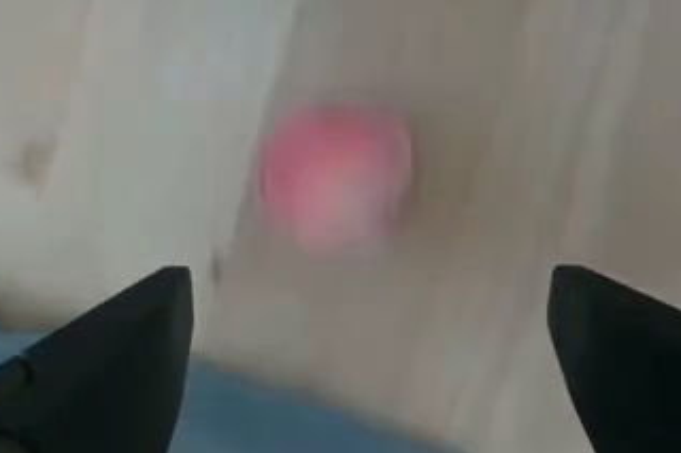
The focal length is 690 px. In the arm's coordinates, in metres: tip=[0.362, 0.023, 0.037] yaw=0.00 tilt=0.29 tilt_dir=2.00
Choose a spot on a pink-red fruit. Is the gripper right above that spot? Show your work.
Pink-red fruit: at (335, 177)
Going straight down, the gripper lands at: (385, 252)
Error right in the image: about -0.010 m
Error up in the image: about 0.017 m
Image right, in the arm's axes = (cos(yaw), sin(yaw)) = (cos(0.00), sin(0.00)) = (1.000, 0.000)
Image up, in the arm's axes = (-sin(yaw), cos(yaw)) = (0.000, 1.000)
Move = error right * image right + error up * image up = -0.010 * (1.000, 0.000) + 0.017 * (0.000, 1.000) = (-0.010, 0.017) m
New position = tip + move = (0.362, 0.023) + (-0.010, 0.017) = (0.352, 0.040) m
Length of the move = sqrt((-0.010)^2 + 0.017^2) = 0.01972 m
Lined up (within 0.02 m)? 0.01972 < 0.02, so yes
